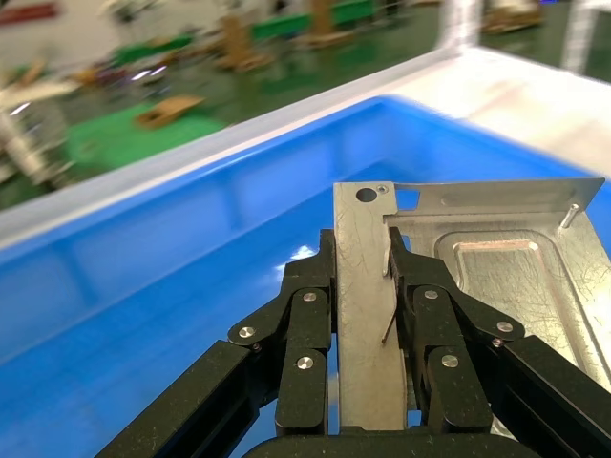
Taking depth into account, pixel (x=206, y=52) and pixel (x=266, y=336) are 4.18 m apart.
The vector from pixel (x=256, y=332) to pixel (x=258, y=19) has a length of 4.07 m.
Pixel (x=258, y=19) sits 3.70 m from the camera.
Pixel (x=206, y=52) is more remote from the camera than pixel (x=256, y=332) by 3.74 m.
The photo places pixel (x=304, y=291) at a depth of 0.12 m.
